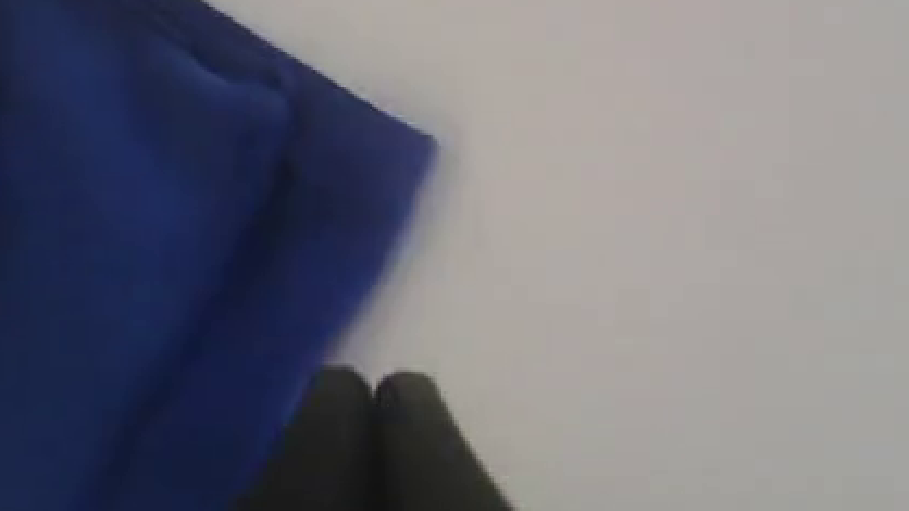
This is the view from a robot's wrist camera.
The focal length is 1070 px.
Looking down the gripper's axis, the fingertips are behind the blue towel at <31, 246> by 16.2 cm.
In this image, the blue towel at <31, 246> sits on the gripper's left.
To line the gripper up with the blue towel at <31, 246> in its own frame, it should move 8.8 cm to the left and 4.8 cm down.
